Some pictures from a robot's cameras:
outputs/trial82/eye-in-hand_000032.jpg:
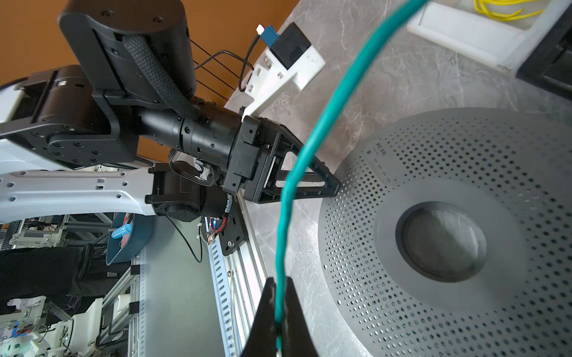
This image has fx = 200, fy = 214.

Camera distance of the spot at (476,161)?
14.7 cm.

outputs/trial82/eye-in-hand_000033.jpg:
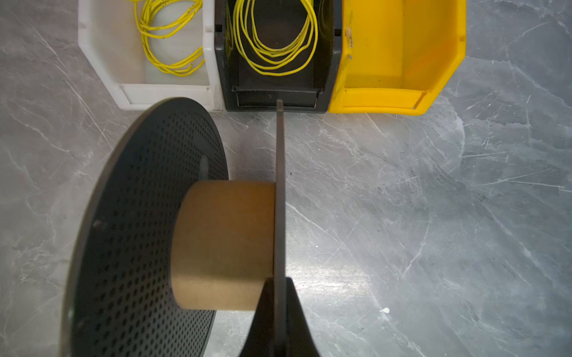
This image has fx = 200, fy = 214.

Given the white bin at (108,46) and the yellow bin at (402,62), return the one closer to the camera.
That would be the white bin.

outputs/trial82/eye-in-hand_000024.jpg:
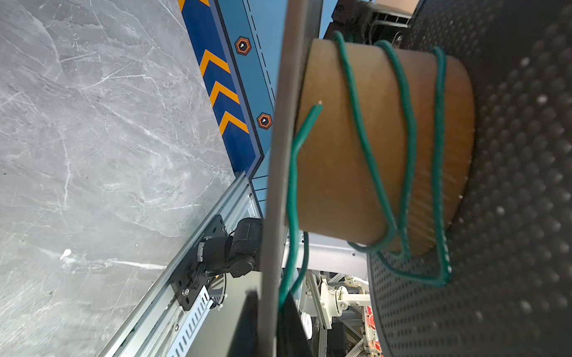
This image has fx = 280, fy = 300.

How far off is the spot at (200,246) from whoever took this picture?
Maybe 55.3 cm.

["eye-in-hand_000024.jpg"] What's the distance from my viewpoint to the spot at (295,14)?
5.6 cm or so.

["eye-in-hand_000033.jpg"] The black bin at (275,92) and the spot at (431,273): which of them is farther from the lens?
My answer is the spot at (431,273).

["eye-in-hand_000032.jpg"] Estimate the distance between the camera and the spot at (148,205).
Roughly 30.9 cm from the viewpoint.

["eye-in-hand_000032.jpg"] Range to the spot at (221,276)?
Looks like 39.6 cm.

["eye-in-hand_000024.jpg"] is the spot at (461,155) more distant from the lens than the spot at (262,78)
no

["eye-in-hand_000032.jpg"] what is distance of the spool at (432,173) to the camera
Estimated at 16.2 cm.

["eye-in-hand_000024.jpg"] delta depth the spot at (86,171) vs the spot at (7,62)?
It's 7.8 cm deeper.

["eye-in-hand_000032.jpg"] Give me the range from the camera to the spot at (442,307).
I'd estimate 14.1 cm.

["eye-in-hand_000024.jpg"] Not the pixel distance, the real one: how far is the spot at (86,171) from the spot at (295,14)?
Looks like 39.9 cm.

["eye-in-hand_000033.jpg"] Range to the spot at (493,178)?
The camera is 28.0 cm from the spot at (493,178).

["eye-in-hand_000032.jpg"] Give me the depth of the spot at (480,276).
It's 13.3 cm away.

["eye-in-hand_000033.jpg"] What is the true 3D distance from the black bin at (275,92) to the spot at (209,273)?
Looks like 17.9 cm.

